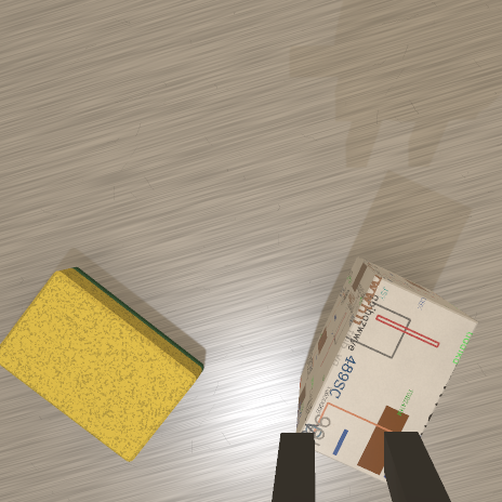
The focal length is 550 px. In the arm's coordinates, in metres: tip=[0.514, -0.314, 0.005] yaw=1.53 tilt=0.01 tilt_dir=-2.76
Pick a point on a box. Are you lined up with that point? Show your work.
Box: pixel (379, 366)
Spot straight below the gripper: (336, 365)
Error right in the picture ≈ 0.019 m
Error up in the picture ≈ 0.000 m
Picture right, in the arm's axes = (cos(yaw), sin(yaw)) = (cos(1.53), sin(1.53)) = (0.041, 0.999)
Picture up, in the arm's axes = (-sin(yaw), cos(yaw)) = (-0.999, 0.041)
Move = error right × picture right + error up × picture up = 0.019 × (0.041, 0.999) + 0.000 × (-0.999, 0.041) = (0.001, 0.019) m
Target = tip + move = (0.514, -0.314) + (0.001, 0.019) = (0.515, -0.295) m
Length of the move = √(0.001² + 0.019²) = 0.019 m
Lined up (within 0.02 m)? 0.019 < 0.02, so yes
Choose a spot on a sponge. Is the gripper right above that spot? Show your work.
Sponge: pixel (97, 361)
Spot straight below the gripper: (336, 365)
Error right in the picture ≈ -0.136 m
Error up in the picture ≈ -0.017 m
Picture right, in the arm's axes = (cos(yaw), sin(yaw)) = (cos(1.53), sin(1.53)) = (0.041, 0.999)
Picture up, in the arm's axes = (-sin(yaw), cos(yaw)) = (-0.999, 0.041)
Move = error right × picture right + error up × picture up = -0.136 × (0.041, 0.999) + (-0.017) × (-0.999, 0.041) = (0.011, -0.137) m
Target = tip + move = (0.514, -0.314) + (0.011, -0.137) = (0.525, -0.451) m
Length of the move = √(0.011² + (-0.137)²) = 0.137 m
Lined up (within 0.02 m)? 0.137 ≥ 0.02, so no
